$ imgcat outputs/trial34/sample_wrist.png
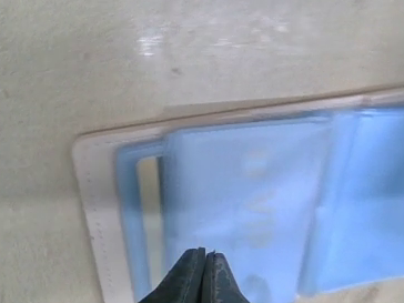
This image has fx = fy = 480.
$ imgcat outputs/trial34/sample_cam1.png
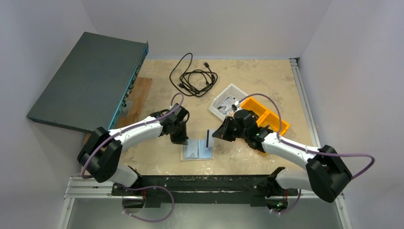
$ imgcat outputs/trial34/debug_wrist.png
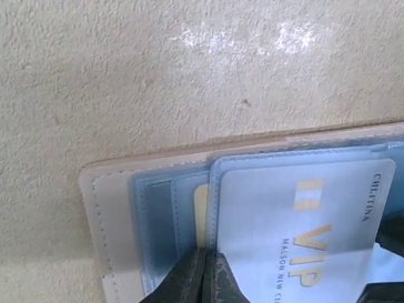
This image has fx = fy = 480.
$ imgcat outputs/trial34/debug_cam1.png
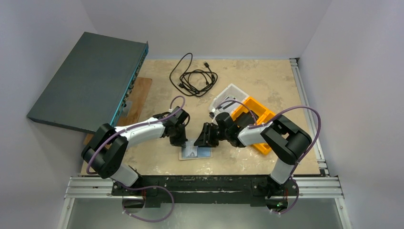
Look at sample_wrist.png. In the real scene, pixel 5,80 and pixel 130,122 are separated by 3.7cm, point to point.
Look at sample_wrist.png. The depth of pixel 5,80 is 13.4cm.
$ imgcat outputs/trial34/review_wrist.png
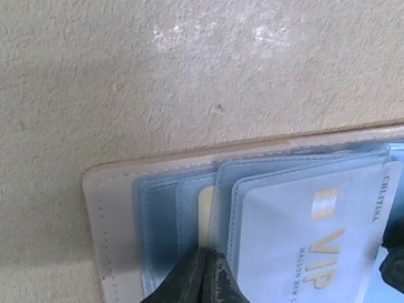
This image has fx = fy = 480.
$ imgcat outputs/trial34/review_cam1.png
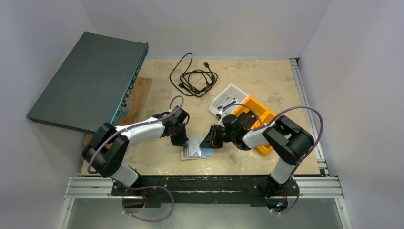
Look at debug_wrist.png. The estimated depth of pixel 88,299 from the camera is 15.6cm.
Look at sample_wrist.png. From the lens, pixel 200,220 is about 17.3cm away.
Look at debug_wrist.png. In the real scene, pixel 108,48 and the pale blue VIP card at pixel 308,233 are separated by 8.6cm, point to point.
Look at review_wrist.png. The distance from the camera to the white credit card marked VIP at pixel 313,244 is 15.5cm.
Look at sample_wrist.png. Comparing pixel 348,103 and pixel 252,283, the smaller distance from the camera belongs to pixel 348,103.
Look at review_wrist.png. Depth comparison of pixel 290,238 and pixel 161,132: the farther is pixel 290,238.
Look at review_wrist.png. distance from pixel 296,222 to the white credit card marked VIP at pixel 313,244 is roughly 1.3cm
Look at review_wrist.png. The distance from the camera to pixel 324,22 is 12.0cm.
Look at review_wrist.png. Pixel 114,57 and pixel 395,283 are 11.7cm apart.
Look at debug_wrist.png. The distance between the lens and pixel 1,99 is 11.4cm.
